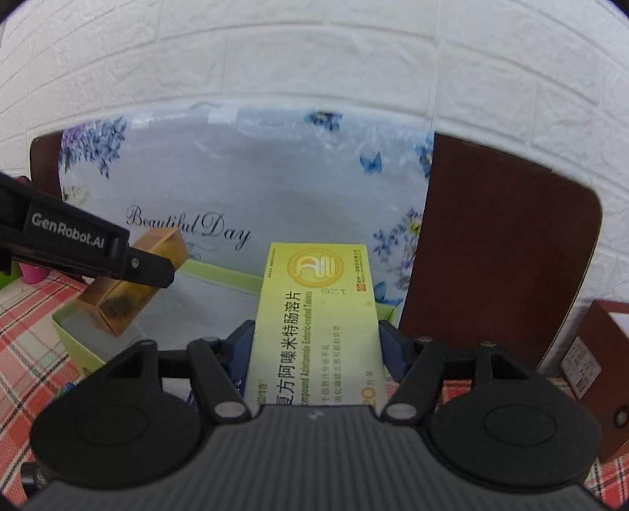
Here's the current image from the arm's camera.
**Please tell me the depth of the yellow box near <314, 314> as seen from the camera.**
141 mm

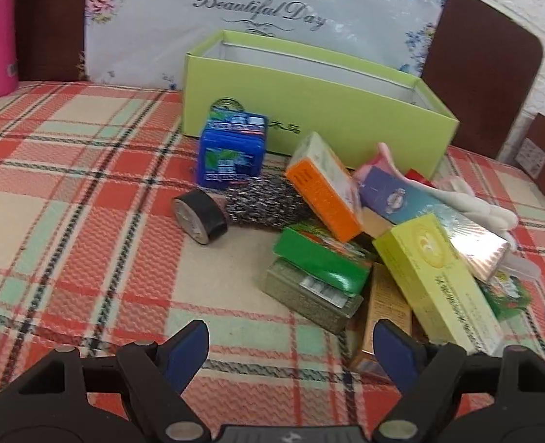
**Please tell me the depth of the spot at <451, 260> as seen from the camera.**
237 mm

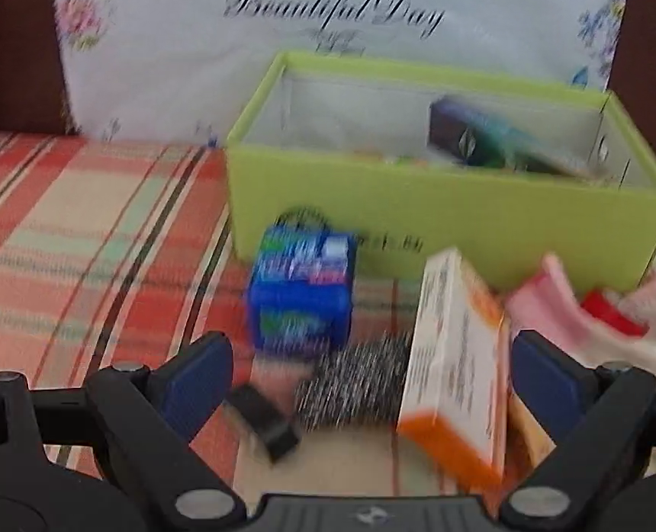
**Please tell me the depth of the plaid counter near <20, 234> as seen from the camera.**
382 mm

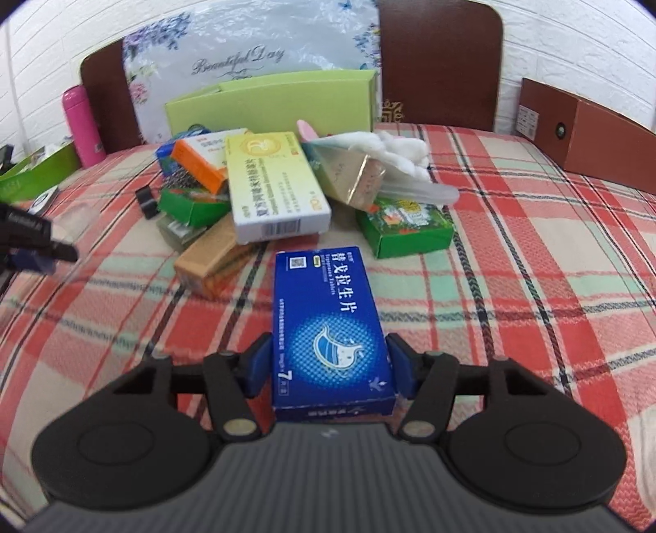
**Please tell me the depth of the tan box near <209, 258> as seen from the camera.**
191 mm

